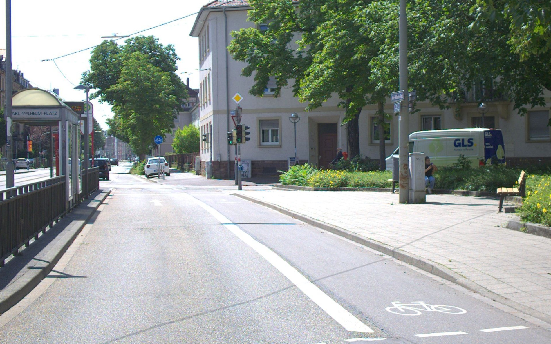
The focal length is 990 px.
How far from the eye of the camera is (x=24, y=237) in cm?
1372

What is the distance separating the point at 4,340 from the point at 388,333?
3.38 m

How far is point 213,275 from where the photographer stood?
1280cm

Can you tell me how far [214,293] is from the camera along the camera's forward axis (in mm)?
11189

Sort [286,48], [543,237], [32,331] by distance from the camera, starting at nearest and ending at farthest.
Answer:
[32,331] < [543,237] < [286,48]

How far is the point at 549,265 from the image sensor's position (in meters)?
13.0

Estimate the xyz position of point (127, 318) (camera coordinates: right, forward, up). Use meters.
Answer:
(-1.43, 9.61, -1.41)

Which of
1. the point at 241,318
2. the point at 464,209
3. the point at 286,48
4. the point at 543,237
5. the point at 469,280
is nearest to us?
the point at 241,318

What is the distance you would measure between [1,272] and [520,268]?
6.52 metres

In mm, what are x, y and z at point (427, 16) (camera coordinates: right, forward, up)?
(4745, 30973, 4829)

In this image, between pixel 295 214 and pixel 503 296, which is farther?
pixel 295 214

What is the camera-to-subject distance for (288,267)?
13.7m

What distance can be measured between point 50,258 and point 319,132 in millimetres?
45330

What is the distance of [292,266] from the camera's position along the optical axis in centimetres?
1389

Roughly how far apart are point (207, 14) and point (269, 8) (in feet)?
39.2

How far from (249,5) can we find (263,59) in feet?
25.3

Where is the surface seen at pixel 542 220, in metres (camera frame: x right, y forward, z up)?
(4.52, 16.83, -0.81)

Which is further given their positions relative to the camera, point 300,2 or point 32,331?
point 300,2

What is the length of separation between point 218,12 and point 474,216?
41481 mm

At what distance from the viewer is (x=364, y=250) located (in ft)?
52.9

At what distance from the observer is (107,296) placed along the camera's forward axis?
11.0m

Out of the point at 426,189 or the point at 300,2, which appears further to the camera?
the point at 300,2

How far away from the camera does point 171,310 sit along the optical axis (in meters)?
9.97
